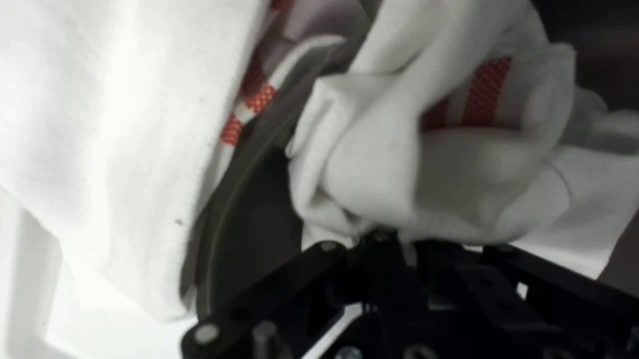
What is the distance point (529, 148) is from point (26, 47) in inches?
7.69

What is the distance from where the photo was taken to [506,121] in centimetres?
13.6

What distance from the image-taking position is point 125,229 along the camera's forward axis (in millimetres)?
161

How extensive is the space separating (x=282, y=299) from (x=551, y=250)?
0.389 ft

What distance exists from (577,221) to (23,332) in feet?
1.238

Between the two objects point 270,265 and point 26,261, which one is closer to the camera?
point 270,265

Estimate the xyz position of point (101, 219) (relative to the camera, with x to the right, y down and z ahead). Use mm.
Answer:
(-100, 17, 167)

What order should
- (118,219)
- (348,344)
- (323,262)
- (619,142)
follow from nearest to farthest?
(348,344) < (323,262) < (619,142) < (118,219)

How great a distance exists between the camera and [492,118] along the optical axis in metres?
0.137

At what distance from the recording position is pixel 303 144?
0.140 m

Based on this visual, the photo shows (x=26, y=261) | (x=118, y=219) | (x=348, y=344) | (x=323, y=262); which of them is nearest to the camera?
(x=348, y=344)

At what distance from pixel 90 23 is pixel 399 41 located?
11.9 centimetres

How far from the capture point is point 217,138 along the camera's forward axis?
0.133 meters

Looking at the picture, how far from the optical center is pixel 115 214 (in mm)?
162

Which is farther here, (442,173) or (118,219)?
(118,219)

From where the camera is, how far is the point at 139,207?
154mm

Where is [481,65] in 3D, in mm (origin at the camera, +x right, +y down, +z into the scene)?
(58, -42, 131)

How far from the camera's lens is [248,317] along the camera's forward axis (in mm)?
89

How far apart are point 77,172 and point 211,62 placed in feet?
0.279

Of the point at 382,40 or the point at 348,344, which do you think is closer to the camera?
the point at 348,344

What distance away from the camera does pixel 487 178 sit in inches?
5.14

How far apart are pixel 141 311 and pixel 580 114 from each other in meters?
0.276

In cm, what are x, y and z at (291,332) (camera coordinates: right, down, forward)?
(-0.8, 4.0, 9.8)
